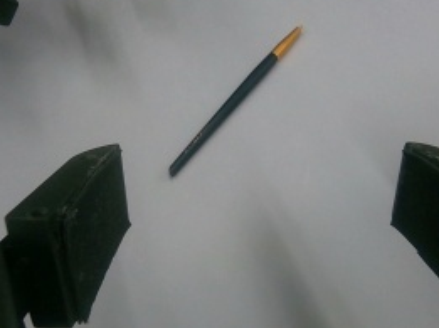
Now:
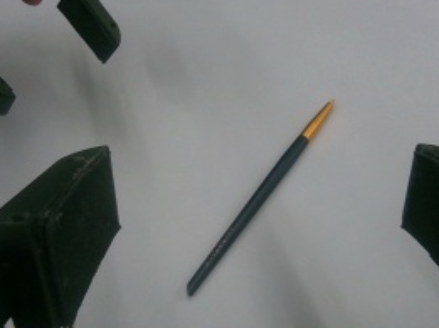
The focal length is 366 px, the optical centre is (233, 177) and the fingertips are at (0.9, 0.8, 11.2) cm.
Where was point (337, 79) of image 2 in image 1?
[305, 7]
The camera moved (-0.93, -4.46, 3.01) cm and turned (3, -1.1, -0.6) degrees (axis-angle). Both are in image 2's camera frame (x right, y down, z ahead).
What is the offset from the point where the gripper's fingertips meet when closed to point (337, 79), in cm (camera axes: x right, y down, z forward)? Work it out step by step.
Match in image 1: (305, 7)
Lens distortion: small
Corrected for the turn = (305, 7) rotated by (-3, 1.1, 0.6) degrees = (312, 30)
Shift in y = 30 - 79 = -49 px
Pixels from centre = 30 - 177 = -147 px
Depth = (focal length × move down - pixels from centre × move ahead) / shift = (366 × (-4.46) - (-147) × 3.01) / (-49) = (-1632.36 - (-442.47)) / (-49) = -1189.89 / (-49) = 24.3 cm
Right of the camera = (x - centre x) × depth / focal length = (337 - 233) × 24.3 / 366 = 6.9 cm
Down from the camera = (y - centre y) × depth / focal length = (79 - 177) × 24.3 / 366 = -6.5 cm
Offset = (right, down, depth) - fingertips = (6.9, -6.5, 24.3) - (0.9, 0.8, 11.2) = (6.0, -7.3, 13.1) cm
If I closed now, would that point be between the fingertips? no
